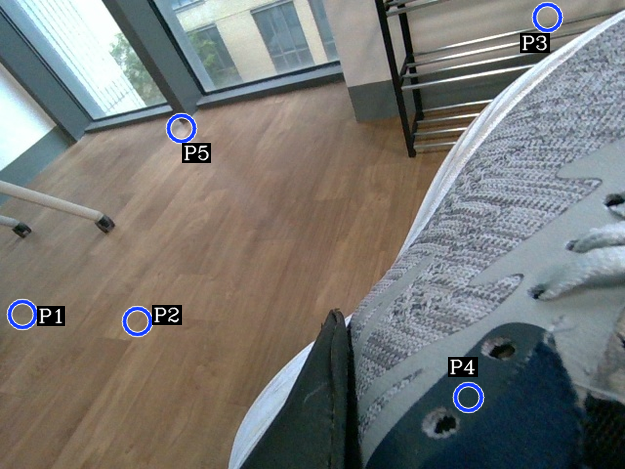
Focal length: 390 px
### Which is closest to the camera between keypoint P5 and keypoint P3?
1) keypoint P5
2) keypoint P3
2

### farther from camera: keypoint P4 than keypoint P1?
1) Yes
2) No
2

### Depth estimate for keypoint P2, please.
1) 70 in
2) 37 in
2

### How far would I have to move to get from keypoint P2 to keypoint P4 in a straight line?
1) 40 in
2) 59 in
1

